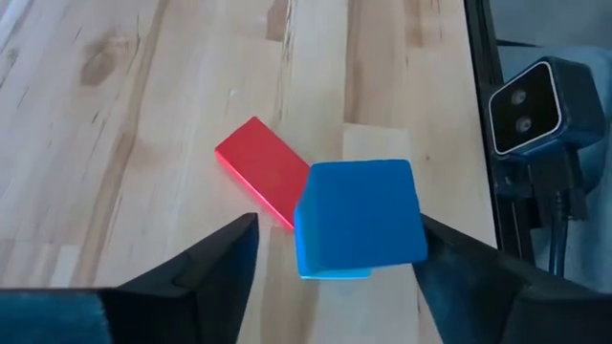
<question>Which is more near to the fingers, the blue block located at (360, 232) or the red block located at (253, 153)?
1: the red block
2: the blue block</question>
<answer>2</answer>
